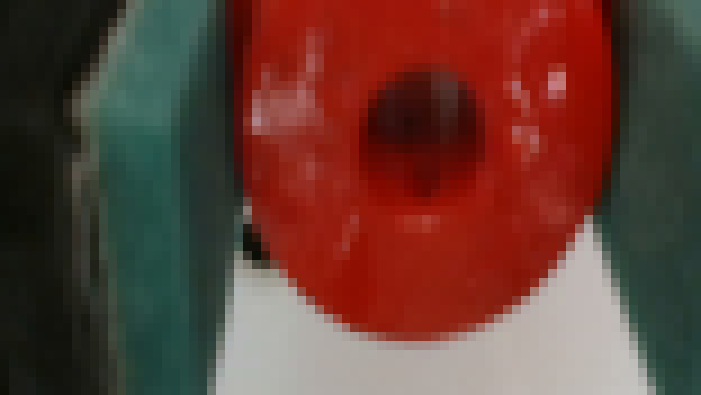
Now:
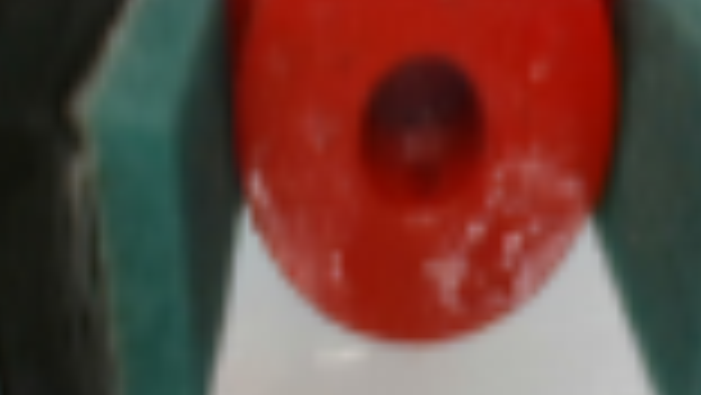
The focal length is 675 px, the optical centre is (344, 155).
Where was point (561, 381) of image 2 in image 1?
[597, 365]
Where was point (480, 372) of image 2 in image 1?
[529, 364]
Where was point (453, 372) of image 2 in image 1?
[507, 366]
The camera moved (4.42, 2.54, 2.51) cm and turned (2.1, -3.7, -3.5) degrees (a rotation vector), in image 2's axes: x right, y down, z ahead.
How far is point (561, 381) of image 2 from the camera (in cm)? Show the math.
Same point in image 1: (597, 365)
Lens distortion: too large to triangulate
Estimated depth ≈ 27.7 cm
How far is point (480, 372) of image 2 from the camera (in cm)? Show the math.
Same point in image 1: (529, 364)
Lens distortion: too large to triangulate
Estimated depth ≈ 27.3 cm
